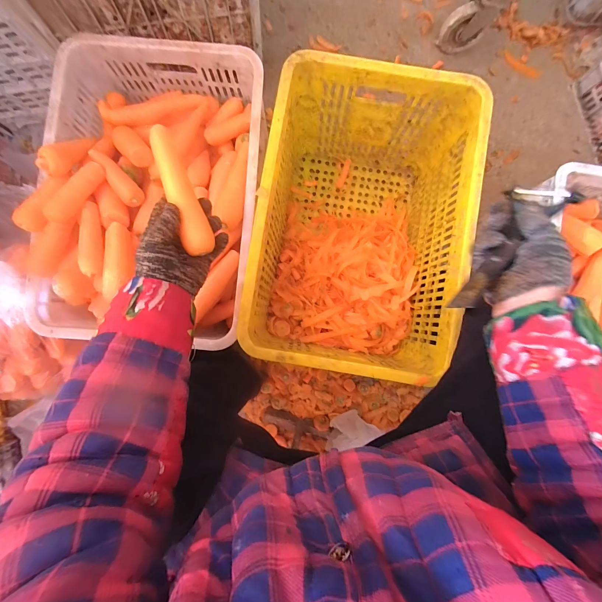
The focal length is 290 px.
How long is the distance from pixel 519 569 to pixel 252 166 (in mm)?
538

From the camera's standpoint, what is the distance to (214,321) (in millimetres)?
564

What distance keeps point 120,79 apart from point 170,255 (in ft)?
1.658

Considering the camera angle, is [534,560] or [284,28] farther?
[284,28]

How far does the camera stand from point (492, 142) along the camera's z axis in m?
0.826

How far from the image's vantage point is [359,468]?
0.781 feet

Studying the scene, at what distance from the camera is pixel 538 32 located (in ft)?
2.584

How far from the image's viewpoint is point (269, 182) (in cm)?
48.7

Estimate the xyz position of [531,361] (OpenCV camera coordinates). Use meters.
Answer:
(0.209, 0.055, 0.262)

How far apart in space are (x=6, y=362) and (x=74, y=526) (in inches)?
20.60

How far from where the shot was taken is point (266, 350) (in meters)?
0.471

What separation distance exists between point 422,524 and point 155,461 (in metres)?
0.215

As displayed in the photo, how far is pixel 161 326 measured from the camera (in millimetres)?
301

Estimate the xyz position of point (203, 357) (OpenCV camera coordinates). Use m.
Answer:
(-0.183, 0.106, 0.545)

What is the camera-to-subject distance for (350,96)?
55.9 cm

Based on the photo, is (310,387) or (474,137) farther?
(310,387)

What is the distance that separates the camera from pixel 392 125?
0.636 metres

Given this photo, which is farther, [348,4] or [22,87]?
[348,4]

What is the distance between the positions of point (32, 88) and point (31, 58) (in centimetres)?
6.9

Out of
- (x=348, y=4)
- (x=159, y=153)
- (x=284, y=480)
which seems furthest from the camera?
(x=348, y=4)

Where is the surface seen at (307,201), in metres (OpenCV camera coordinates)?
(0.017, -0.267, 0.779)

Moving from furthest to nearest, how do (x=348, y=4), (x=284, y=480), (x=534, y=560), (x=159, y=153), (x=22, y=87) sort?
(x=348, y=4) > (x=22, y=87) > (x=159, y=153) > (x=284, y=480) > (x=534, y=560)

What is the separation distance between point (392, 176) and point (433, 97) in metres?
0.242
